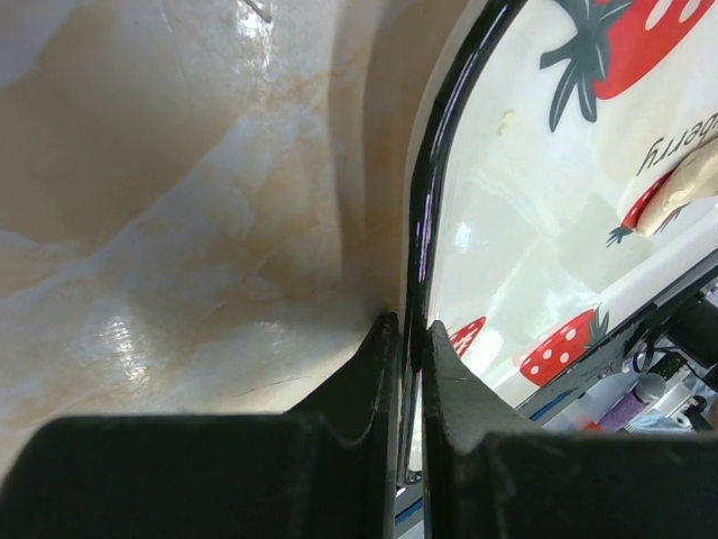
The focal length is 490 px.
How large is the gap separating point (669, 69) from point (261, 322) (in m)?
0.142

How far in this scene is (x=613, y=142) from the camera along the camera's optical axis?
6.00 inches

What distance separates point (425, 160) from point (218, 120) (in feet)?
0.149

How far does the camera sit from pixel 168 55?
0.065 metres

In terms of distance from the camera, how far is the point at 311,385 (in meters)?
0.093

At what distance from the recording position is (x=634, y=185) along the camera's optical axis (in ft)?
0.623

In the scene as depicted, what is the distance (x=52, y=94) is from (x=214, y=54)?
0.80 inches

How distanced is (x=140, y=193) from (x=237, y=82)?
0.022 m

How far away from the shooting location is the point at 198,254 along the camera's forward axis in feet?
0.296

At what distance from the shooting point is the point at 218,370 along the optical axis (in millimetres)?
117

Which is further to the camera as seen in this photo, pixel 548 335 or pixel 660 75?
pixel 548 335

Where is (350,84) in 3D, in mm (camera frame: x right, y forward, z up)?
(-1, 84, 32)

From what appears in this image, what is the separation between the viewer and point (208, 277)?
95 mm

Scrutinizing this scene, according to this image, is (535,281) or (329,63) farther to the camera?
(535,281)

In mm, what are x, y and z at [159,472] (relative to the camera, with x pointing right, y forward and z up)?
(-13, 34, -14)

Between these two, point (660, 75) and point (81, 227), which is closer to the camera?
point (81, 227)

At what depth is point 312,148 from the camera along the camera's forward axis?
0.290 feet
